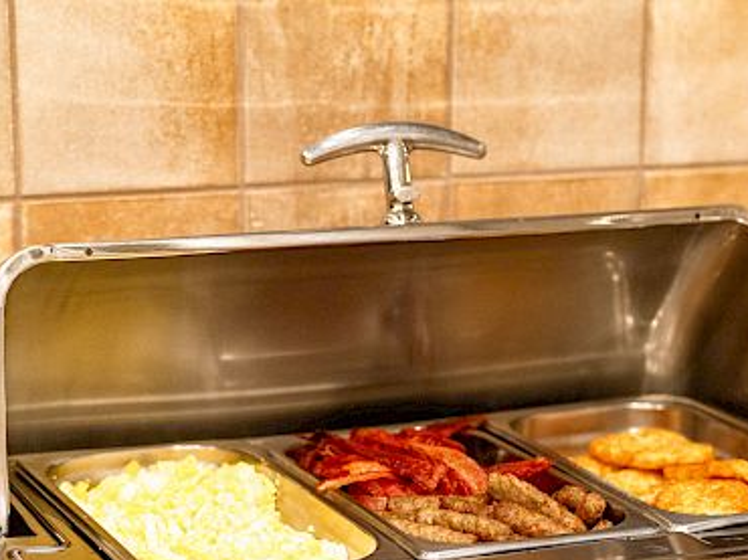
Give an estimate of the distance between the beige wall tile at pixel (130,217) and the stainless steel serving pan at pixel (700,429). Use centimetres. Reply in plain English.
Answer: The segment joining the beige wall tile at pixel (130,217) and the stainless steel serving pan at pixel (700,429) has a length of 46.7 centimetres.
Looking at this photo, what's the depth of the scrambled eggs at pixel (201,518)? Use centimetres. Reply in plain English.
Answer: The distance from the camera to the scrambled eggs at pixel (201,518) is 202.9 centimetres.
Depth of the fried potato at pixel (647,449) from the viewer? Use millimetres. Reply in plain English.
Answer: The z-distance from the camera to the fried potato at pixel (647,449) is 2212 millimetres.
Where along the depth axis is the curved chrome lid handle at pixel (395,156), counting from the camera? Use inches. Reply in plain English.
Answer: Along the camera's viewing axis, the curved chrome lid handle at pixel (395,156) is 82.3 inches out.
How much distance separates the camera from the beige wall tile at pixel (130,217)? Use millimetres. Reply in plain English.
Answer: In camera coordinates, the beige wall tile at pixel (130,217) has a depth of 2210 millimetres.
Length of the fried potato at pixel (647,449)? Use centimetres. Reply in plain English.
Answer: Tip to tip, the fried potato at pixel (647,449) measures about 9.3 centimetres.
